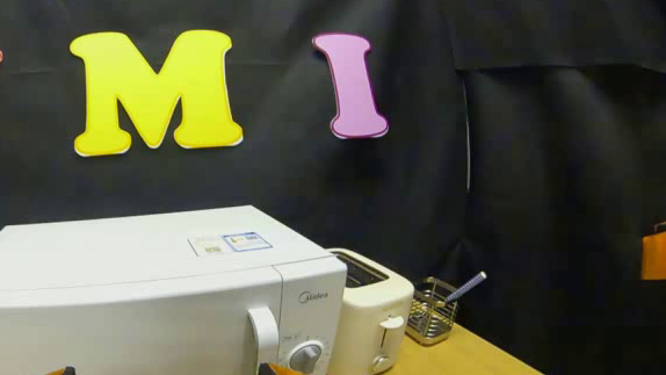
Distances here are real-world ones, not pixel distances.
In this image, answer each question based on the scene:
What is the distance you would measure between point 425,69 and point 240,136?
572 mm

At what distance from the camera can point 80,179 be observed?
0.557m

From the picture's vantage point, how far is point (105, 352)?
0.753 feet

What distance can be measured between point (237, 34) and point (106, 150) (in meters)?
0.405

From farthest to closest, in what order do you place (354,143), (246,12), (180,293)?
(354,143)
(246,12)
(180,293)

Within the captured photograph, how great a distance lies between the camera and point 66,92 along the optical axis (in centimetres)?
53.0

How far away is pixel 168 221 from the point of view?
0.437 m

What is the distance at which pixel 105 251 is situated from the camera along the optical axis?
31.1 centimetres

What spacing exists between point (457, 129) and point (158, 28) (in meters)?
0.822

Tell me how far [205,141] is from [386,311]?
0.499 meters

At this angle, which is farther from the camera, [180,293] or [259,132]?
[259,132]

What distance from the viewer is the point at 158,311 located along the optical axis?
249 mm

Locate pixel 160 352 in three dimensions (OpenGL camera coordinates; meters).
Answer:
(-0.133, -0.159, -0.257)

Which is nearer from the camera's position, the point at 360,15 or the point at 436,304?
the point at 436,304

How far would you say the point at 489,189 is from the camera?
0.971 meters

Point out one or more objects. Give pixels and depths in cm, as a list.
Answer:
- microwave oven [143,332]: 24.4 cm

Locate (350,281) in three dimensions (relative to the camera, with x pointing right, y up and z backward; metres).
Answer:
(0.030, -0.139, -0.488)

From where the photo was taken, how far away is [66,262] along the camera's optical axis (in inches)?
10.47
